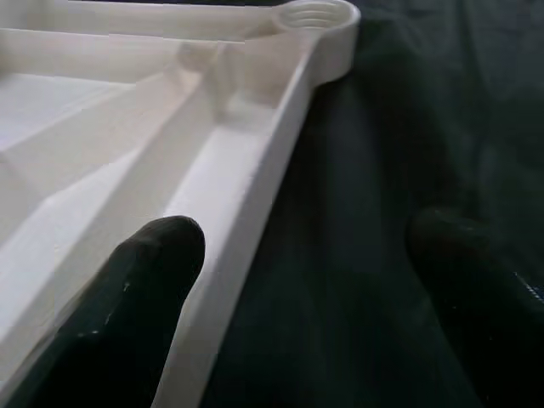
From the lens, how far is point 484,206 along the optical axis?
0.173m

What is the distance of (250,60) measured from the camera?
216 mm

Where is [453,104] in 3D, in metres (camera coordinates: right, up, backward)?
(0.119, 0.067, -0.231)

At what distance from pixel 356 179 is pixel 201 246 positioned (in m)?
0.113

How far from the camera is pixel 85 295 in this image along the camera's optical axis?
2.42 inches

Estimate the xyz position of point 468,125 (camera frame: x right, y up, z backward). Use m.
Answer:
(0.120, 0.049, -0.214)

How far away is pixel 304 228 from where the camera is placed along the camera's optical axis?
16.7cm

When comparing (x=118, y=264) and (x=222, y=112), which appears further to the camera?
(x=222, y=112)

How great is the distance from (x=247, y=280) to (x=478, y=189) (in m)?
0.128

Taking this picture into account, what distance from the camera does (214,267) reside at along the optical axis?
109 mm

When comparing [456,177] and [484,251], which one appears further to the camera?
[456,177]

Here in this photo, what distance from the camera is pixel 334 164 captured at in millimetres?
198

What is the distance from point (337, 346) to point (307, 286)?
27 mm

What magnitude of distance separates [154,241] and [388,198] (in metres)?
0.134

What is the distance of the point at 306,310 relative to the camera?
13.8cm

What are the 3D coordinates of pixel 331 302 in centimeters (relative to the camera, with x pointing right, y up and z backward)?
(2.2, -4.0, -14.0)

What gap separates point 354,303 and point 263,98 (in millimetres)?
137

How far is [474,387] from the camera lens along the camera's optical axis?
2.76 inches

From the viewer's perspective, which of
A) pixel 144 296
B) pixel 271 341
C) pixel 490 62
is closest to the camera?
pixel 144 296

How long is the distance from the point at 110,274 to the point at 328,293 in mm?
97

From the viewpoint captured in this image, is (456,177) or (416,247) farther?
(456,177)

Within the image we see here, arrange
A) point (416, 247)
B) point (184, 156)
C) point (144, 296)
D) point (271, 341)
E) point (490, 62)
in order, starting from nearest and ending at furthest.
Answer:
point (144, 296)
point (416, 247)
point (271, 341)
point (184, 156)
point (490, 62)

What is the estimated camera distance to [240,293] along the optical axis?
0.142m
